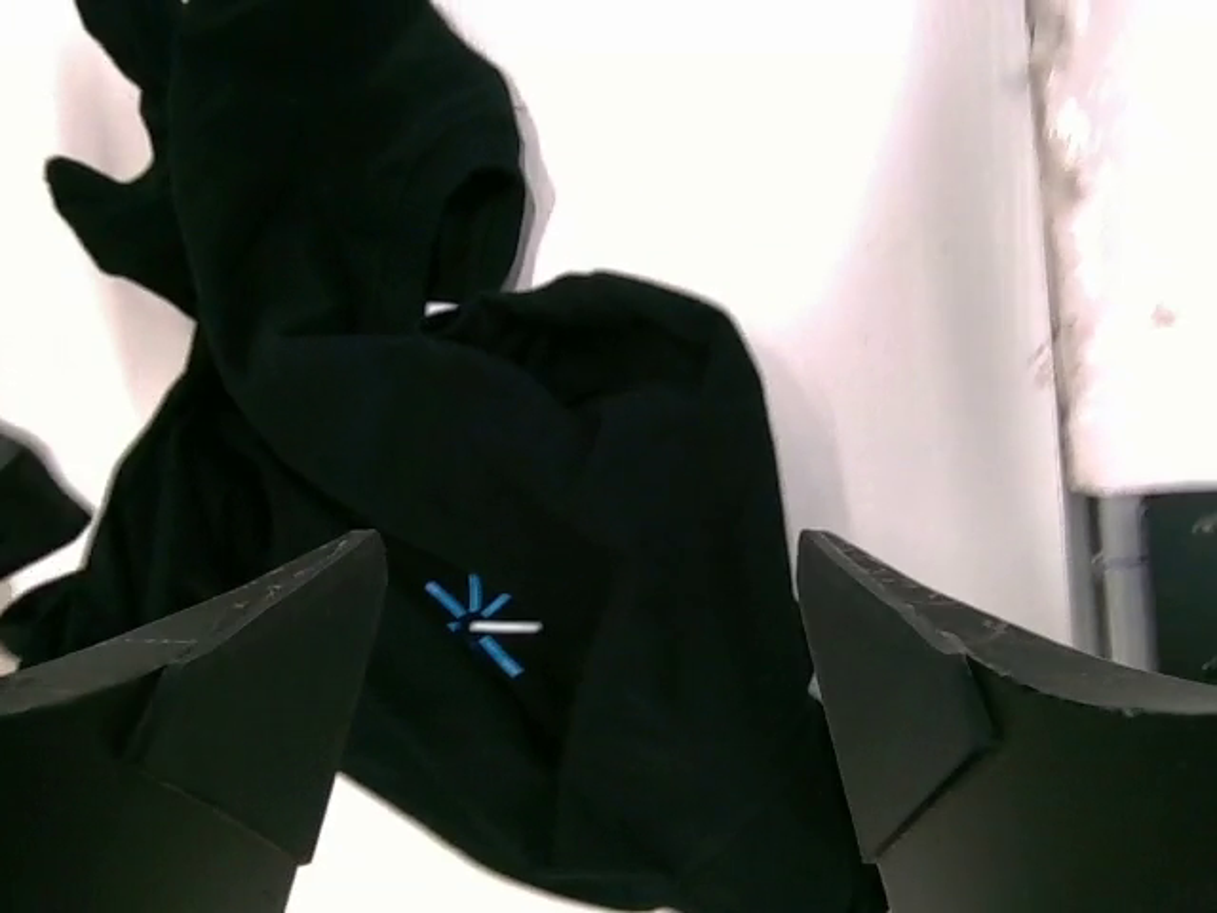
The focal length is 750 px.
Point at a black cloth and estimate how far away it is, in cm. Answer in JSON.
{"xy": [556, 447], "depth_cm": 27.0}
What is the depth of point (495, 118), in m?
0.30
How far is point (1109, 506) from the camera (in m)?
0.22
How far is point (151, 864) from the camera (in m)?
0.08
